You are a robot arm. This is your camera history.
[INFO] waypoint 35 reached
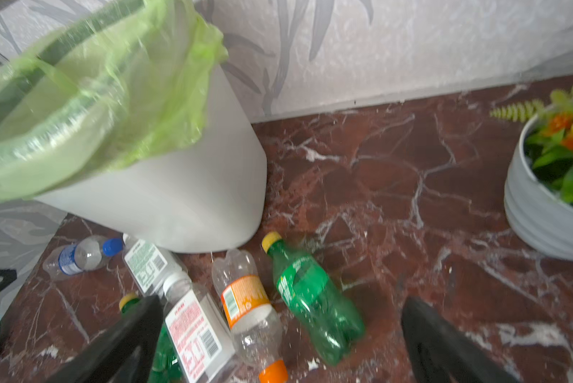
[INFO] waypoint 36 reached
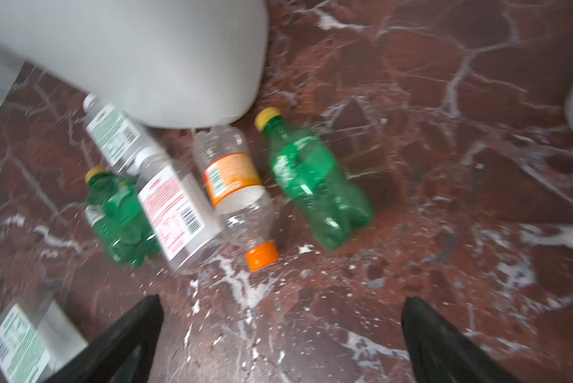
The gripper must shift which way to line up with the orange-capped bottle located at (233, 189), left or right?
Left
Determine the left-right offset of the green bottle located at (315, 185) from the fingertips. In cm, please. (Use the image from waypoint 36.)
Right 3.8 centimetres
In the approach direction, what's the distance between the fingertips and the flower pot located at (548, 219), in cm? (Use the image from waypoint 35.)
About 10.8 centimetres
